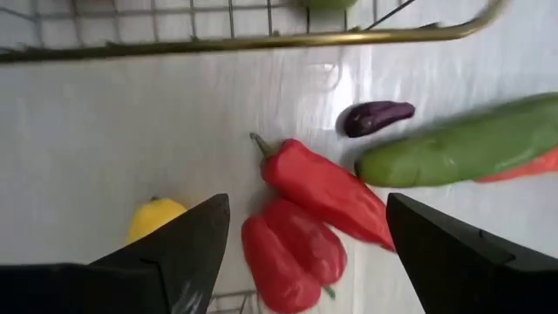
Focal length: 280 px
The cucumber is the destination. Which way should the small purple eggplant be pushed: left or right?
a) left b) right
b
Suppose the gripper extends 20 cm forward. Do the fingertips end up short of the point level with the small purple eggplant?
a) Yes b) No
b
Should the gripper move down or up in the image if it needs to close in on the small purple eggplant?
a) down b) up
b
